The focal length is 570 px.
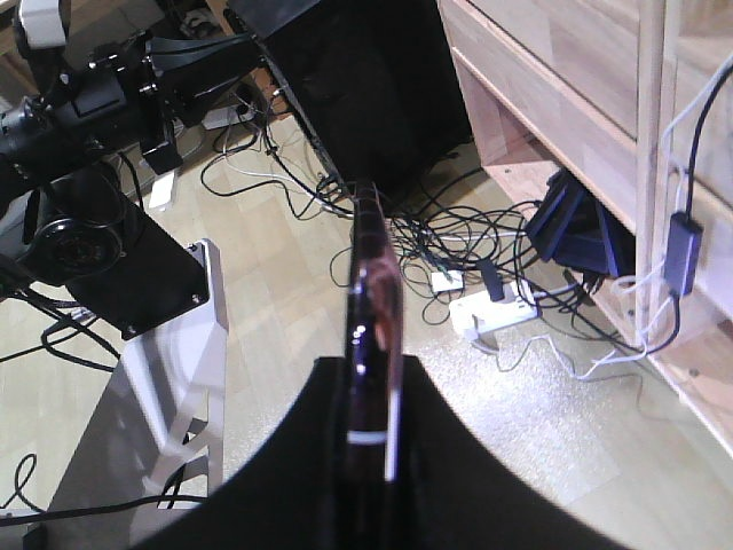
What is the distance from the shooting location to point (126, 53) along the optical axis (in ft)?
1.306

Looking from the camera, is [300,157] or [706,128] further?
[300,157]

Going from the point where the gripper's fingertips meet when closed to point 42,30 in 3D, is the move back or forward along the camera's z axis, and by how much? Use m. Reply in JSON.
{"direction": "forward", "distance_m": 0.238}

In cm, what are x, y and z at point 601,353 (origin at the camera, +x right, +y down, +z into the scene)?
(47.4, 19.3, 115.6)

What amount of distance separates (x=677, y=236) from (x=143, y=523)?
1.873 ft

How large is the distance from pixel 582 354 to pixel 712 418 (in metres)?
0.283

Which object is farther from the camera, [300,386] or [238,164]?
[238,164]

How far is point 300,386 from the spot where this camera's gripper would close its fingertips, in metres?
1.270

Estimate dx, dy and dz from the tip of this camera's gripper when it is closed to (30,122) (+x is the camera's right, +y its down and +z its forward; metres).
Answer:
(-0.225, -0.121, 0.259)

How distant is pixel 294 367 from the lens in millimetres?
1386

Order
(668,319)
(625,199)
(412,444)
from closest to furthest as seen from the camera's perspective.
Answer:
(412,444), (625,199), (668,319)

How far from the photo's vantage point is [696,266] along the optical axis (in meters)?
0.655

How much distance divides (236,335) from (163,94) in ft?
3.874

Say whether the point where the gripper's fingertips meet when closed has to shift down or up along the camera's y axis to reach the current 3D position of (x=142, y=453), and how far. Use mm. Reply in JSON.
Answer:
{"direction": "down", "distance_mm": 126}

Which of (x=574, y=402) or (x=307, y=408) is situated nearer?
(x=307, y=408)

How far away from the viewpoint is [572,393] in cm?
112.9

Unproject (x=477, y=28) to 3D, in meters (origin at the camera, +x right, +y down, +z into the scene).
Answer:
(0.179, -0.381, 0.939)

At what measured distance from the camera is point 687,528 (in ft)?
3.081

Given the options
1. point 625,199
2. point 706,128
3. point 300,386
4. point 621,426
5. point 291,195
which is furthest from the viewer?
point 291,195

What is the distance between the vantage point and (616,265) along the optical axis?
106.5 cm

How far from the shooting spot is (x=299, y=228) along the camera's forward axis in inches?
65.54

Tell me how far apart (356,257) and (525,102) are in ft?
2.872

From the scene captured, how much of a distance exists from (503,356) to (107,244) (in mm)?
956

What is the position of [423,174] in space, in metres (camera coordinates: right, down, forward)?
(0.155, -0.237, 1.597)

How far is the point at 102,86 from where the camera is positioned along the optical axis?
1.275 ft

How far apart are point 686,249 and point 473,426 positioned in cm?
67.5

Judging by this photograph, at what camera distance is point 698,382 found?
3.124ft
